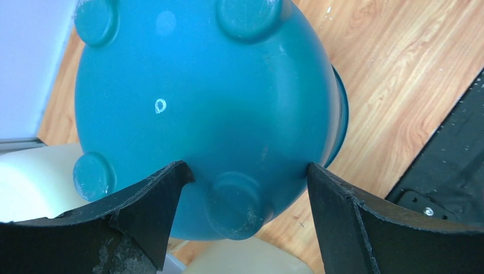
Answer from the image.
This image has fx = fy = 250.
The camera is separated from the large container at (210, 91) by 14.0 centimetres.
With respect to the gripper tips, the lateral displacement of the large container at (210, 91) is 1.9 centimetres left.
